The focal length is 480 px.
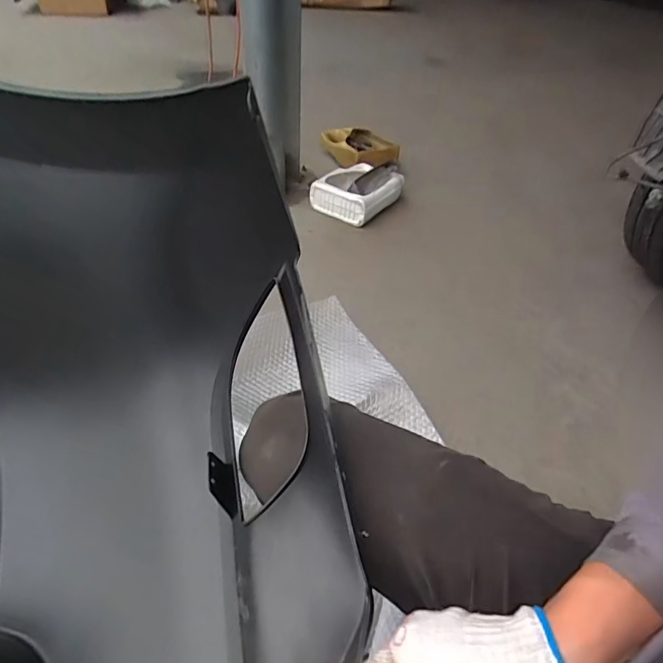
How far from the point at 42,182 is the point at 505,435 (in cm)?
88.3

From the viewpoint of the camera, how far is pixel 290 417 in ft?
1.432

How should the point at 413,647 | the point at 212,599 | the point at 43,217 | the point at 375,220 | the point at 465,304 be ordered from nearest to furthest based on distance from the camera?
1. the point at 413,647
2. the point at 43,217
3. the point at 212,599
4. the point at 465,304
5. the point at 375,220

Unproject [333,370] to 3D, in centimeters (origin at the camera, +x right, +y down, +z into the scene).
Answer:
(0.4, 8.2, 100.1)

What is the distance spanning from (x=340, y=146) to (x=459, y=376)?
3.483 feet

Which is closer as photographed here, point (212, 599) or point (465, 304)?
point (212, 599)

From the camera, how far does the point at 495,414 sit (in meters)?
1.006

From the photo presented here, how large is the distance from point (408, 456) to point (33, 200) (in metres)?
0.394

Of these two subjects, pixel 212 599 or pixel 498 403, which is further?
pixel 498 403

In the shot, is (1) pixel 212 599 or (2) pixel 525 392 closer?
(1) pixel 212 599

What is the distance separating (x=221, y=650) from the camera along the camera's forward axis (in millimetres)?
437

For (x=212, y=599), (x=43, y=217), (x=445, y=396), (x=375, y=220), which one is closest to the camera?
(x=43, y=217)

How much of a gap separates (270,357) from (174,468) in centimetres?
54.5

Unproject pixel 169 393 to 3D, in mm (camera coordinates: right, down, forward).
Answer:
(-165, 63, 484)

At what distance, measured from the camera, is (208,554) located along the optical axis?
1.554 ft

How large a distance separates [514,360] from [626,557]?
2.900ft

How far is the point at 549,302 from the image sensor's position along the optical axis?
50.71 inches

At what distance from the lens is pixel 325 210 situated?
1.525 metres

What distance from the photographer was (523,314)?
1.225m

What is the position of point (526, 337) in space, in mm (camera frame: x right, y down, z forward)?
(480, 14, 1166)

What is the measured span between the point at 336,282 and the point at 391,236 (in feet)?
1.216

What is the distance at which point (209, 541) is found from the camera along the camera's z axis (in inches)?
18.78

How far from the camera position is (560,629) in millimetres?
260
